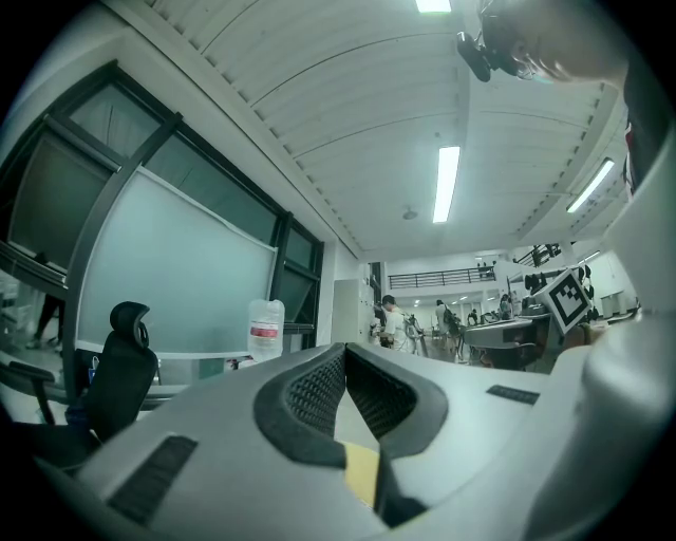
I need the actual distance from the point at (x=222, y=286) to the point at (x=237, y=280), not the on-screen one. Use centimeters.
16.7 cm

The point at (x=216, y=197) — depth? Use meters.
1.230 m

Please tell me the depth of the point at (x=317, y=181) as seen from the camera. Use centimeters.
189.1 cm

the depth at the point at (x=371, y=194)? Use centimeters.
205.1 cm

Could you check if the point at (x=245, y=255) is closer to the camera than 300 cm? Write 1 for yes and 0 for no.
1

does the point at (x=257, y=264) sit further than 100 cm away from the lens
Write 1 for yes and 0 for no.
1

